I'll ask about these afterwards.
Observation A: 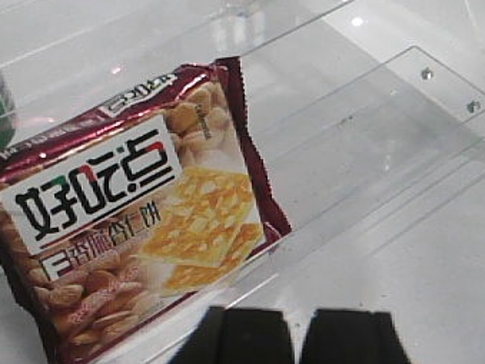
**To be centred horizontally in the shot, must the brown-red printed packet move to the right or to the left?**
right

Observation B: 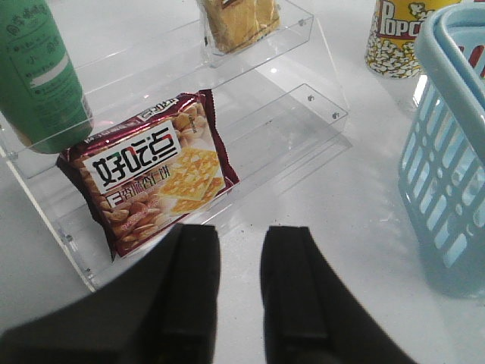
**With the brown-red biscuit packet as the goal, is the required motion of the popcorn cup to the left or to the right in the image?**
left

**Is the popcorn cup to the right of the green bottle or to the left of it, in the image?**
right

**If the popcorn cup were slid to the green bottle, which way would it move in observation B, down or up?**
down

